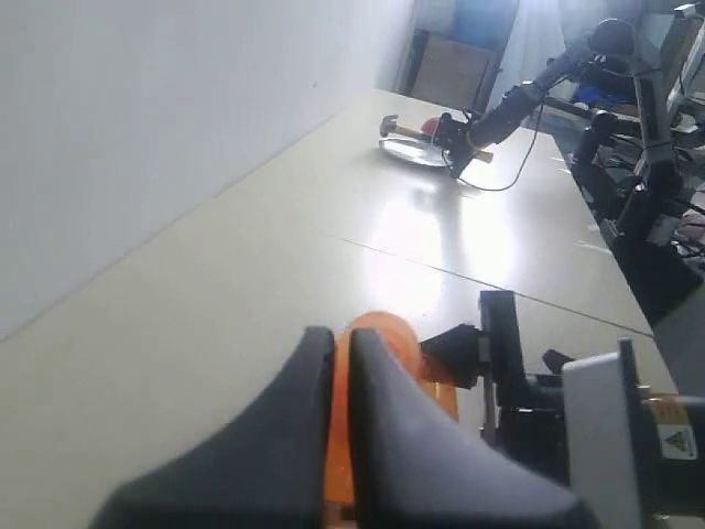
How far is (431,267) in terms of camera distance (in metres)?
0.810

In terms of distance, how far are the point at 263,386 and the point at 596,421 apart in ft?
1.159

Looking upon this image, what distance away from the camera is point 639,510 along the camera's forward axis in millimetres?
194

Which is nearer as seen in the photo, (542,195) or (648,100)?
(648,100)

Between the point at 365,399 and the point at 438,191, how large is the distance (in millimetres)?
1057

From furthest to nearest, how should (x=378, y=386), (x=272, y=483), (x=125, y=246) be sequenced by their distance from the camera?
1. (x=125, y=246)
2. (x=378, y=386)
3. (x=272, y=483)

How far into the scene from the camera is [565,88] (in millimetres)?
2525

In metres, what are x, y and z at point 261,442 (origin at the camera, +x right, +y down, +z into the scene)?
(-0.011, 0.026, 0.069)

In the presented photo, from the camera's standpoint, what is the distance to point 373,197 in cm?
100.5

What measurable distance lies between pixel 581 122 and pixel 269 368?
2.193 m

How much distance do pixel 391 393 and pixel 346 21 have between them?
1.249 metres

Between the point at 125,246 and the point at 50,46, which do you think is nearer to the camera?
the point at 50,46

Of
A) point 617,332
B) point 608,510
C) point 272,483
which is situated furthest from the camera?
point 617,332

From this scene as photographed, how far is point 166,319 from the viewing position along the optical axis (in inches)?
22.23

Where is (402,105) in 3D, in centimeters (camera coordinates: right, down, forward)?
(18.1, -46.0, 185.4)

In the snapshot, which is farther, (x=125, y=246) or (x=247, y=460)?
(x=125, y=246)

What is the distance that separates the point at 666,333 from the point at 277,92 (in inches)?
36.25

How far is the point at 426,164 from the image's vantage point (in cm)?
124.5

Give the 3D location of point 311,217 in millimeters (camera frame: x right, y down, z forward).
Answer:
(-62, -35, 867)

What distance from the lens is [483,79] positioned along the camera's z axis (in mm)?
2797

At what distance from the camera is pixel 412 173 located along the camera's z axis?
119.0 cm

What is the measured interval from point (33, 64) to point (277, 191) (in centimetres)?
53.6

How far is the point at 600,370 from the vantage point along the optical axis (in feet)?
0.730
